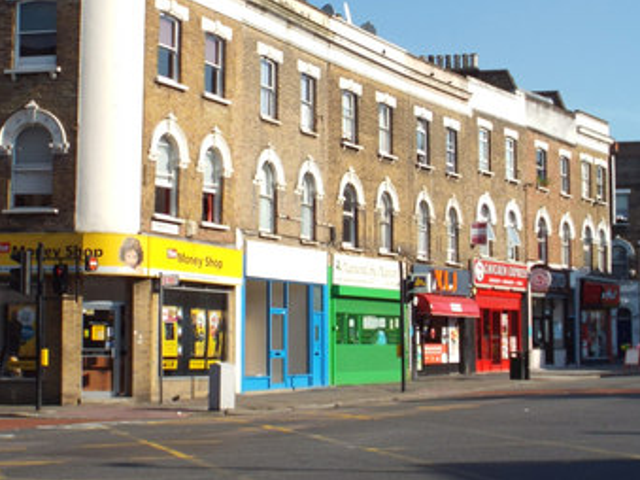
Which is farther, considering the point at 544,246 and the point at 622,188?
the point at 622,188

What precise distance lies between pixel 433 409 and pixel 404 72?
19.3 metres

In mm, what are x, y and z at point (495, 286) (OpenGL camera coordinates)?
(6911, -1813, -50953)

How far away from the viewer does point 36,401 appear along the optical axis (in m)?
28.4

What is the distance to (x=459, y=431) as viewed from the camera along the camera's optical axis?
21.6 m

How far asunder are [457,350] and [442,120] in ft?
28.5

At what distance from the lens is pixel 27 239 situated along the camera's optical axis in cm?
3050

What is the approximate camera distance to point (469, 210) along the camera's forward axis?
4961 centimetres

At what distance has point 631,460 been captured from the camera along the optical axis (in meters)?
17.0

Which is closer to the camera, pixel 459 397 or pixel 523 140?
pixel 459 397

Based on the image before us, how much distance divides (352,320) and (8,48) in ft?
50.5

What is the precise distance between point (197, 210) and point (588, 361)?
32.6 meters

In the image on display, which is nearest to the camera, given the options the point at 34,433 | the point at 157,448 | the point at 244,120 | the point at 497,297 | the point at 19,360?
the point at 157,448

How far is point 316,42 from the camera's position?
3985 cm

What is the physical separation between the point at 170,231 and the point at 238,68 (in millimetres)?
5830

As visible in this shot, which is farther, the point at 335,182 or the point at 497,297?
the point at 497,297

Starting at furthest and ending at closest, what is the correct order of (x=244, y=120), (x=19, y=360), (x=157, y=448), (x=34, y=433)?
(x=244, y=120)
(x=19, y=360)
(x=34, y=433)
(x=157, y=448)

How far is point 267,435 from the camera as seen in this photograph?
21303 mm

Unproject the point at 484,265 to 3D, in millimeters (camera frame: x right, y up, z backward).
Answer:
(6330, -975, -49840)

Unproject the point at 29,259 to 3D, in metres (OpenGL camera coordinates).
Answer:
(-6.38, -0.43, -28.18)

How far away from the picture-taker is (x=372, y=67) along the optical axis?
4319 centimetres

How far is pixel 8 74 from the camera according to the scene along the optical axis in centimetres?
3111

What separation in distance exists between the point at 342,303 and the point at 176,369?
30.6 ft
